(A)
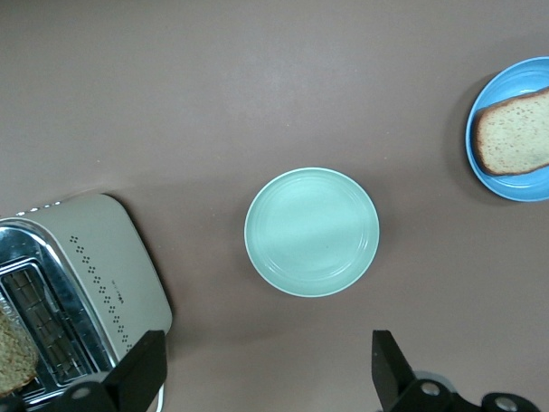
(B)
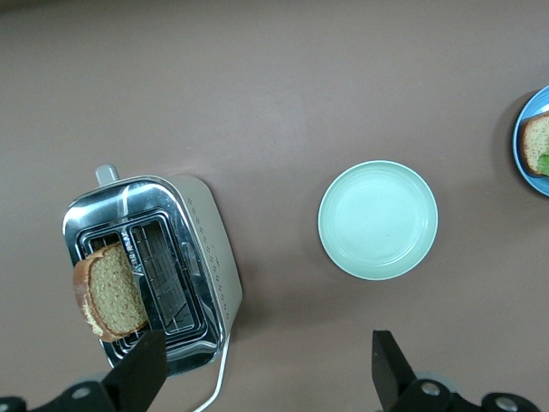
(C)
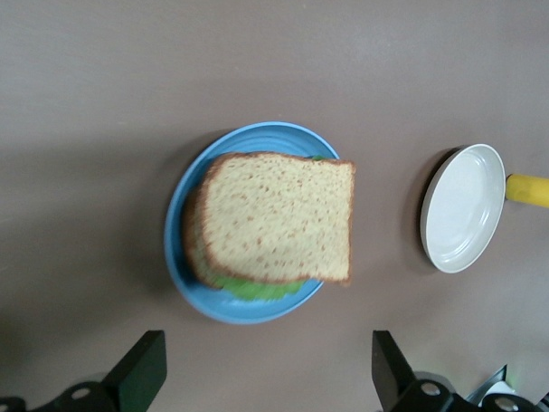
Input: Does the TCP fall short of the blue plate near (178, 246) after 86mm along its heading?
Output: yes
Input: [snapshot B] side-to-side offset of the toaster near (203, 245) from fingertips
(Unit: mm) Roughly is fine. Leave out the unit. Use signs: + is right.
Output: -100
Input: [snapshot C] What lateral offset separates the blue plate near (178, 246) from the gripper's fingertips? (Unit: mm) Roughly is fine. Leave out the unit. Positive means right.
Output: -89
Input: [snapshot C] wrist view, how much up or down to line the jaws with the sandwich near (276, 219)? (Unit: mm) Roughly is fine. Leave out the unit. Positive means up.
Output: 41
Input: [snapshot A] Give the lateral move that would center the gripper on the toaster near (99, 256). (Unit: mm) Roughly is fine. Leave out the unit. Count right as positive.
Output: -224
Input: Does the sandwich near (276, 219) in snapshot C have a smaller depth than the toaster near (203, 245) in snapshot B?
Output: yes
